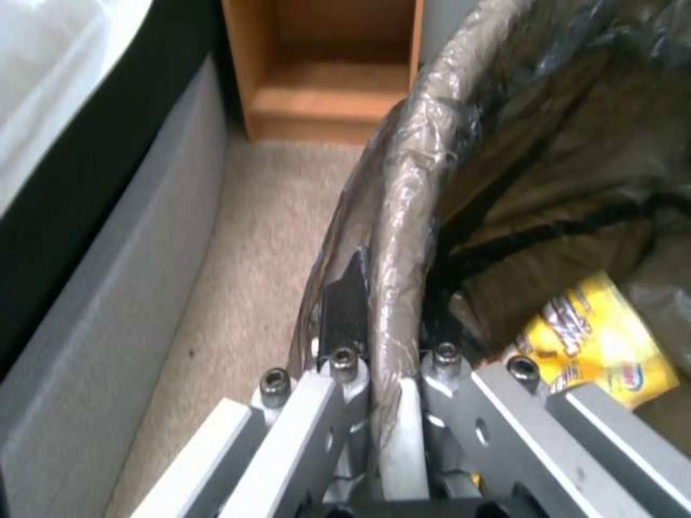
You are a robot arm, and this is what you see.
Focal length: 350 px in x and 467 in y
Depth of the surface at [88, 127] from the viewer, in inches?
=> Somewhere near 16.6 inches.
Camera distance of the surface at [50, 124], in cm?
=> Roughly 34.2 centimetres from the viewpoint.
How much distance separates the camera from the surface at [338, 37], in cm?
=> It's about 102.0 centimetres away.
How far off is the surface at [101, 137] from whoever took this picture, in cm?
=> Close to 44.4 centimetres.
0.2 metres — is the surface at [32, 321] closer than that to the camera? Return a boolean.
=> False
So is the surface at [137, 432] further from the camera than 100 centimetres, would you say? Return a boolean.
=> False
